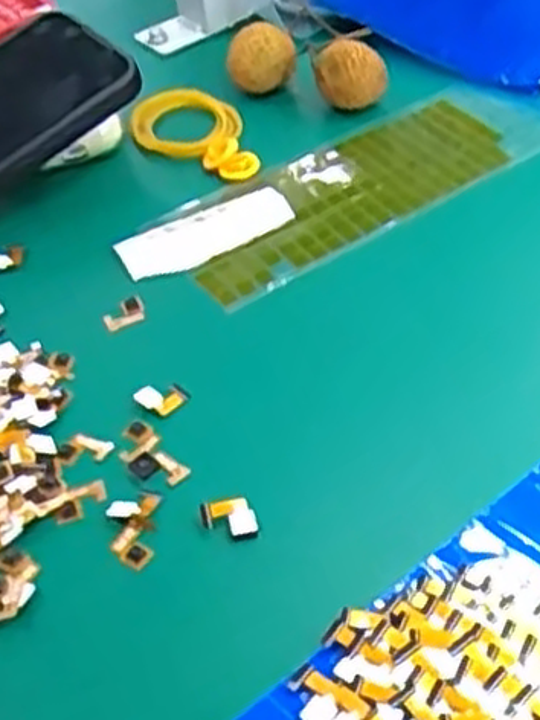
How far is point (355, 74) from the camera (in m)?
0.516
